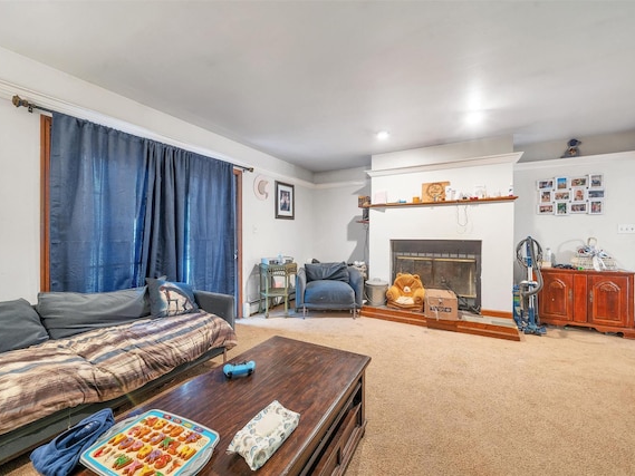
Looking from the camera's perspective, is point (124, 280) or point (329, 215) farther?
point (329, 215)

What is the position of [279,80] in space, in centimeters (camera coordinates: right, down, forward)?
(-32, -135, 224)

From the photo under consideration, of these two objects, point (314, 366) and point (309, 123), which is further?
point (309, 123)

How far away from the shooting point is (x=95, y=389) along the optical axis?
4.97 feet

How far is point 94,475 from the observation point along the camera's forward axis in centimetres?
85

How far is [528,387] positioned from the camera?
199 centimetres

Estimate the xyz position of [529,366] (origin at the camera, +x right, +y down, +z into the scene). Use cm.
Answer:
(193, 116, 231)

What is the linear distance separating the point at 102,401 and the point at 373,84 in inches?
118

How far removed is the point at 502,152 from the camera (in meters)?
3.44

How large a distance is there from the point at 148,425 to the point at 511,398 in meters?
2.28

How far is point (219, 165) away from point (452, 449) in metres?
3.52

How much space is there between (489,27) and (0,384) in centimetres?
334

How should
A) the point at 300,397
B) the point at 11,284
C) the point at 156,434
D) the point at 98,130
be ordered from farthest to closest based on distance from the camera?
the point at 98,130 → the point at 11,284 → the point at 300,397 → the point at 156,434

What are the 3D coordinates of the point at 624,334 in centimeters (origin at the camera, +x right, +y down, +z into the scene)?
(358, 113, 295)

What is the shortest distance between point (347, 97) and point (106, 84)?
214cm

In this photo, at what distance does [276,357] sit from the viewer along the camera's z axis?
5.50 feet

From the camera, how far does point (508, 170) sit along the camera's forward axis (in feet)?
11.3

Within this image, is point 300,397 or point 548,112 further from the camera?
point 548,112

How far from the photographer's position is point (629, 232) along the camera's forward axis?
3.24 metres

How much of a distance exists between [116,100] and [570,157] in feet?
17.8

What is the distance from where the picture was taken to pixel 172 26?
5.43ft

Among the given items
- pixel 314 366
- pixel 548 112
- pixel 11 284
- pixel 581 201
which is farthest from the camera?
pixel 581 201

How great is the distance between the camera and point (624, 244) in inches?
129
